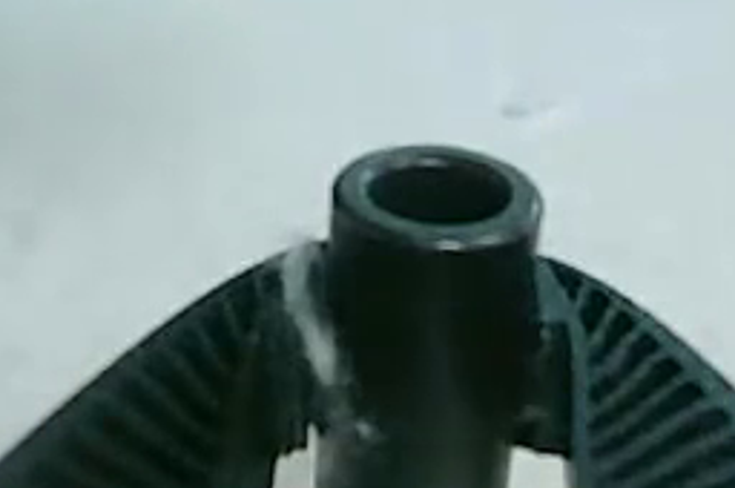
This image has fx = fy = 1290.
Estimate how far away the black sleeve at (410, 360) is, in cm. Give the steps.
Real size ≈ 2.3 cm
Endpoints: (305, 360), (538, 360)
Size in the image = 538 - 305 = 233 px
Depth = focal length × real size / size in the image = 1290 × 2.3 / 233 = 12.7 cm
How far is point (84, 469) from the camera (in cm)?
10.1
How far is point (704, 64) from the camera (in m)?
0.365
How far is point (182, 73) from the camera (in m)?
0.355
